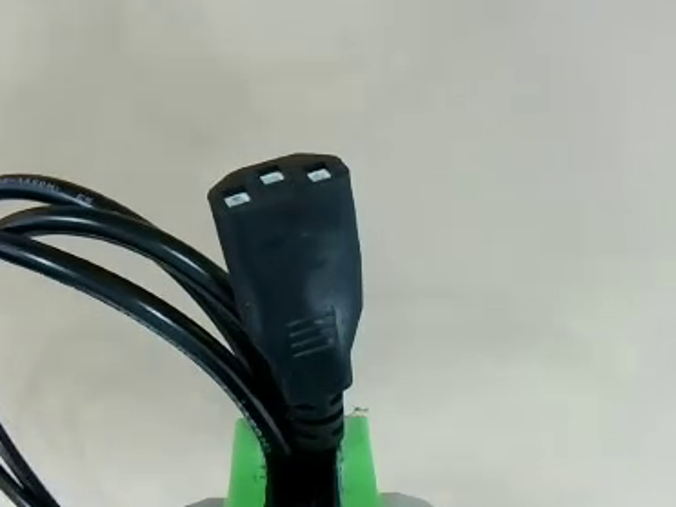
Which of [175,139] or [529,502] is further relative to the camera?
[529,502]

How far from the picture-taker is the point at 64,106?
0.880 feet

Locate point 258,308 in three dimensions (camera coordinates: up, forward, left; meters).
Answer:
(-0.009, 0.110, 0.013)

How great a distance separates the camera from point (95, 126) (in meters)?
0.271

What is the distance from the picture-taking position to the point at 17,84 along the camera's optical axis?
26.6 centimetres

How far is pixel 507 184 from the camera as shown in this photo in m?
0.266

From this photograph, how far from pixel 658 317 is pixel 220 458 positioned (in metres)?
0.227

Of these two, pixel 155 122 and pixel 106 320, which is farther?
pixel 106 320

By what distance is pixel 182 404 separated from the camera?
0.314 metres

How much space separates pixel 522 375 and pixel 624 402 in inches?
2.22

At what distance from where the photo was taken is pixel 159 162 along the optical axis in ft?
0.900

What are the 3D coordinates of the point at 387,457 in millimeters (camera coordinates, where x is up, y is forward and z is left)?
(-100, 315, -25)

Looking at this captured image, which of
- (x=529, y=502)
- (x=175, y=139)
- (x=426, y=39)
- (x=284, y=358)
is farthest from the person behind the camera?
(x=529, y=502)

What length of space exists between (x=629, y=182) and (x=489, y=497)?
0.173 metres

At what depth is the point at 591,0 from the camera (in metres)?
0.239

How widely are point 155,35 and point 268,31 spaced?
4.7 cm

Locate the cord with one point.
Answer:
(291, 289)

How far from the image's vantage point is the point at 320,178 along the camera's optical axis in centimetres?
10.2
